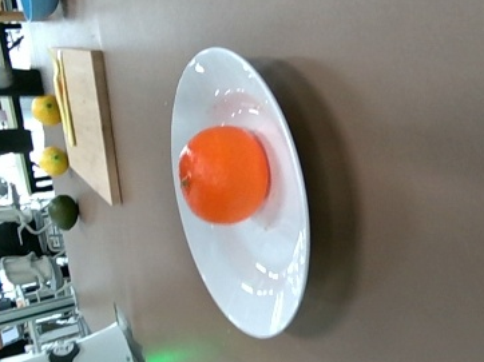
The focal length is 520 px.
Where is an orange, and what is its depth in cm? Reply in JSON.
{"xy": [225, 174], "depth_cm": 36.9}
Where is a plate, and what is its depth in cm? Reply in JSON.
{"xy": [262, 274], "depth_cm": 42.7}
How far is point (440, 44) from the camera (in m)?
0.24
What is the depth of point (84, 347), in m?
0.98
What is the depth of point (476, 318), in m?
0.26
